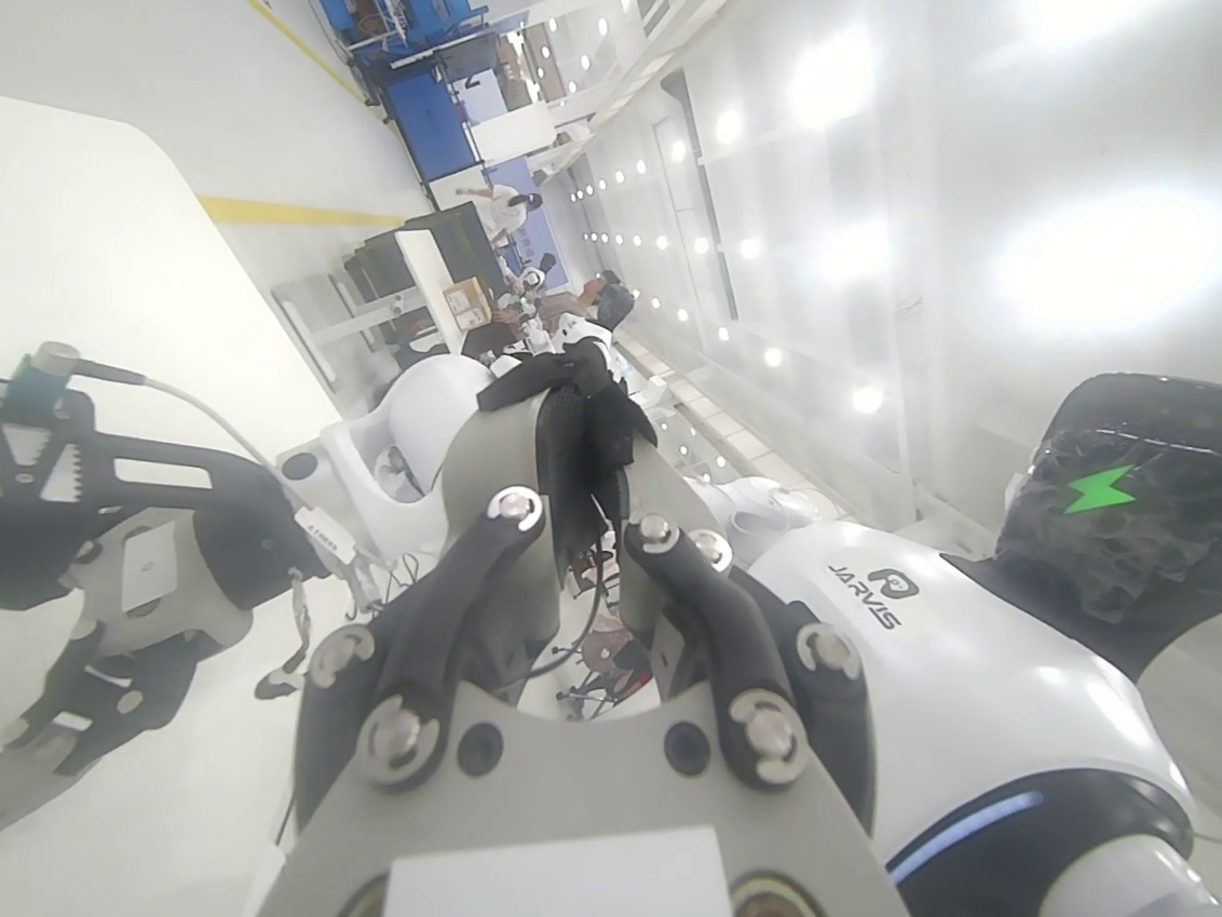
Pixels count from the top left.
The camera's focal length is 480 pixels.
From where the picture was taken, the white label at pixel (150, 553) is about 217 millimeters away.
The maximum extent of the white label at pixel (150, 553) is roughly 34 millimeters.
